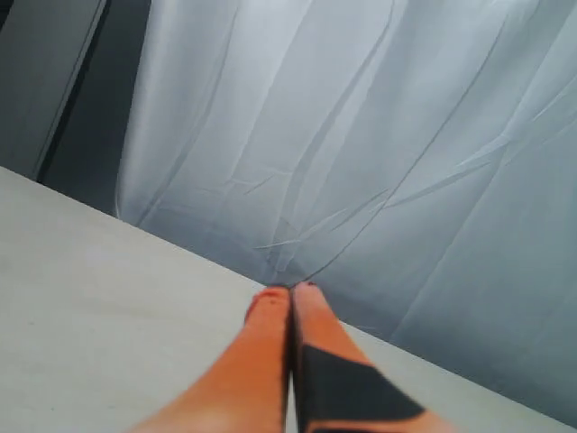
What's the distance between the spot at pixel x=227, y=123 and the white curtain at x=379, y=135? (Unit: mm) around 252 millimeters
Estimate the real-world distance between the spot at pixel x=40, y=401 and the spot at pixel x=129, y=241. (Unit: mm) around 309 millimeters
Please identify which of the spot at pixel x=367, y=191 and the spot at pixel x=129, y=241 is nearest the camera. the spot at pixel x=129, y=241
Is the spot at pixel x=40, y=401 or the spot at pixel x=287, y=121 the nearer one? the spot at pixel x=40, y=401
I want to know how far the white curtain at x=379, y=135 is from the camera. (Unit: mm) around 738 millimeters
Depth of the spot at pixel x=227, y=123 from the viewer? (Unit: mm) around 736 millimeters
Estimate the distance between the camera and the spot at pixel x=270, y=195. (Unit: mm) around 774 millimeters
